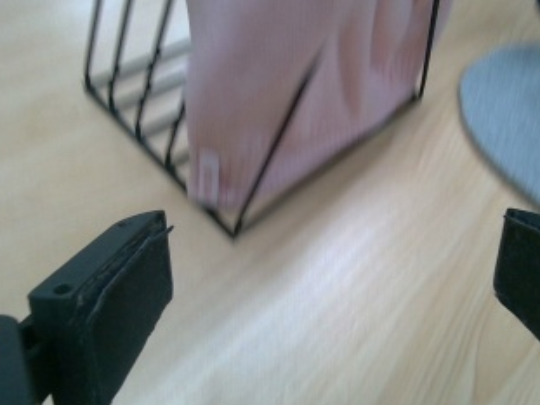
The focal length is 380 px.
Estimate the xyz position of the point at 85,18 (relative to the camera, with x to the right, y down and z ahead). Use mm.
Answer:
(-151, -152, 320)

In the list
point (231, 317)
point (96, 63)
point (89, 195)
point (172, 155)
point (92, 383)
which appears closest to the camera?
point (92, 383)

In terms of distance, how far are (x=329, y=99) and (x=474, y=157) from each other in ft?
0.41

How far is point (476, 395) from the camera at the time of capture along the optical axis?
0.17 meters

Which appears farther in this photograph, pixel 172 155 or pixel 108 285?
pixel 172 155

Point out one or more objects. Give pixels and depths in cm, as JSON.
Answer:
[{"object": "pink hat", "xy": [252, 84], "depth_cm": 15.2}, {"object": "rack", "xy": [139, 101], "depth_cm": 25.9}]

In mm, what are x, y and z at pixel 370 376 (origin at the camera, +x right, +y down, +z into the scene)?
(47, 80, 171)

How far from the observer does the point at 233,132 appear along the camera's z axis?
0.17m

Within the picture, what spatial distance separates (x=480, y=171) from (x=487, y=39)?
187mm

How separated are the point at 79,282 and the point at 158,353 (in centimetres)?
12.2

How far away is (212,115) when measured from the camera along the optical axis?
16.7 cm

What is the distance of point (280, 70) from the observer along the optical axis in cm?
14.8

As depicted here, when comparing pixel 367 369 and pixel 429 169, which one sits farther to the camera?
pixel 429 169

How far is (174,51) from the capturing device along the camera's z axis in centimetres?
30.2

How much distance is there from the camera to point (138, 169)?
232mm

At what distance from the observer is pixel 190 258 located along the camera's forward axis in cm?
20.0

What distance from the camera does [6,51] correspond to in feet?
0.94

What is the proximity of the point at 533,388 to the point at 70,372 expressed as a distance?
201 mm
